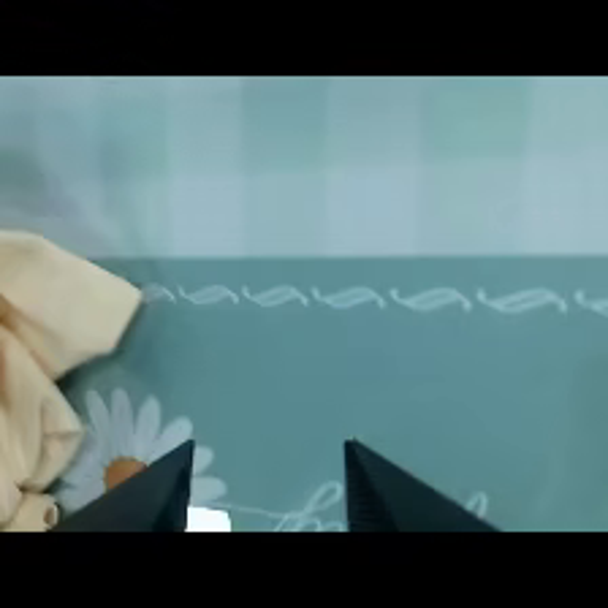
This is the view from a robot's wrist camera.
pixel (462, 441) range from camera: 27.3 centimetres
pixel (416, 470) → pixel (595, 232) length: 12.6 centimetres
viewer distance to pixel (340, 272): 28.0 centimetres
